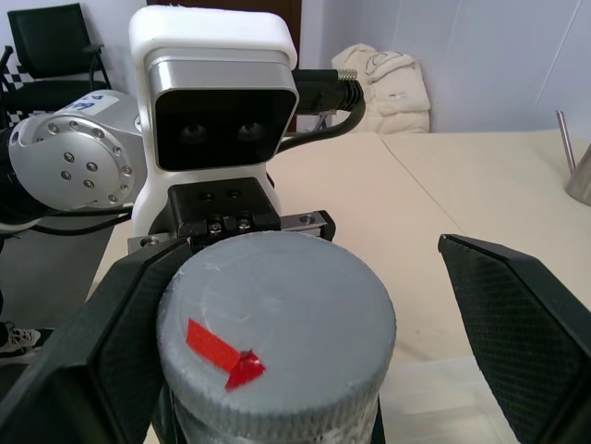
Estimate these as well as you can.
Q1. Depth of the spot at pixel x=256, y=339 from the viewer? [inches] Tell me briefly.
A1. That's 2.6 inches.

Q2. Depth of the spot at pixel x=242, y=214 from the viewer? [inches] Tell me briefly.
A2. It's about 5.2 inches away.

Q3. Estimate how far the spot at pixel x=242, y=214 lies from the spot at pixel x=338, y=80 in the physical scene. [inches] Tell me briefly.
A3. Looks like 2.3 inches.

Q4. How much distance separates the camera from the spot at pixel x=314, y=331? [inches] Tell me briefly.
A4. That's 2.6 inches.

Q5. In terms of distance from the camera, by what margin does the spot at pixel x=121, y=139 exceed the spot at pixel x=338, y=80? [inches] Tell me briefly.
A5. Around 2.3 inches, I think.

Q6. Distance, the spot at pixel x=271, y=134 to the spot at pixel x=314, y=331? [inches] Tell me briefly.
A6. That's roughly 3.0 inches.

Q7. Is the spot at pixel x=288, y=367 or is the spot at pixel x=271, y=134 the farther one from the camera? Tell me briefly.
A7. The spot at pixel x=271, y=134 is more distant.

